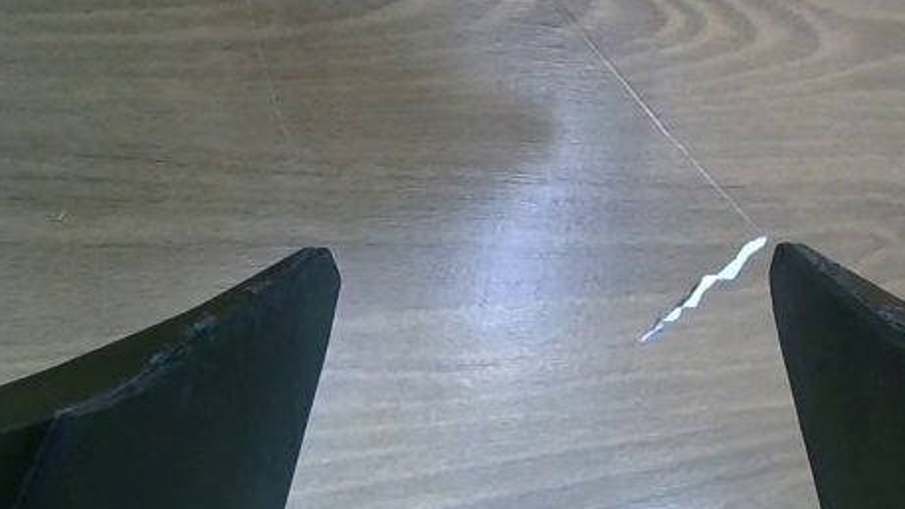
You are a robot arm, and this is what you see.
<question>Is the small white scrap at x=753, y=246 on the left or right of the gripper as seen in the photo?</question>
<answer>I'd say right.</answer>
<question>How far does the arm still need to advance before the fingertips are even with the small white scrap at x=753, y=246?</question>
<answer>Something like 4.5 cm.</answer>
